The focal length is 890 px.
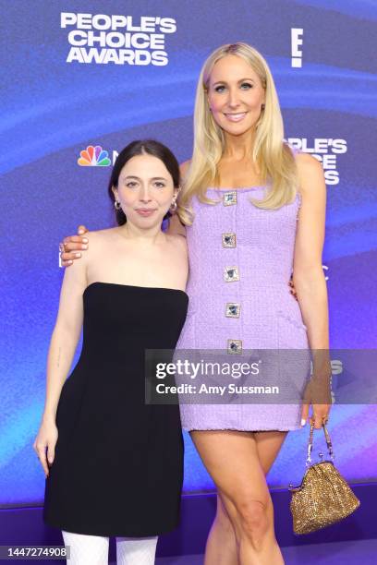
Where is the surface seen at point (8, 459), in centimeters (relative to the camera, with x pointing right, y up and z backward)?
(-79, -78, -391)

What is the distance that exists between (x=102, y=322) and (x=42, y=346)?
4.78ft

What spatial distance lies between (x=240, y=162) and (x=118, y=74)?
1.29 m

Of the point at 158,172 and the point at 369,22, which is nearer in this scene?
the point at 158,172

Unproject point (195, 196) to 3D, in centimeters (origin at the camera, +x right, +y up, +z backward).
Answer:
(2, 27, -282)

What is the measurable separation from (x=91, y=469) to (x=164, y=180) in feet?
2.89

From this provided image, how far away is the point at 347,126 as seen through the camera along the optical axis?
165 inches

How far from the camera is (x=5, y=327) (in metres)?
3.87

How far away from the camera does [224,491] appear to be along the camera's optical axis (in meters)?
2.70

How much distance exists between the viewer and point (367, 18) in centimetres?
419

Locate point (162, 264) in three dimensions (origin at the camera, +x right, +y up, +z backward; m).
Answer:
(-0.08, 0.05, -2.70)

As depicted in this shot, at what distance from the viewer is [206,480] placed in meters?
4.11

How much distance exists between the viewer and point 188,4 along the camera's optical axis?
3973 millimetres

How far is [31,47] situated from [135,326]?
1821 mm

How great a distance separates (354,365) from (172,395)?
1792 mm

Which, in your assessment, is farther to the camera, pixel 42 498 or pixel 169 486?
pixel 42 498

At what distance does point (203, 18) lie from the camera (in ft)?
13.1

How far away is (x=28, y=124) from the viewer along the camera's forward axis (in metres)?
3.88

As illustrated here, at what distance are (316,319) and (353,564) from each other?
156 cm

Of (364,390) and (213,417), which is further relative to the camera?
(364,390)

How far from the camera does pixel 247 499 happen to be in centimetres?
264
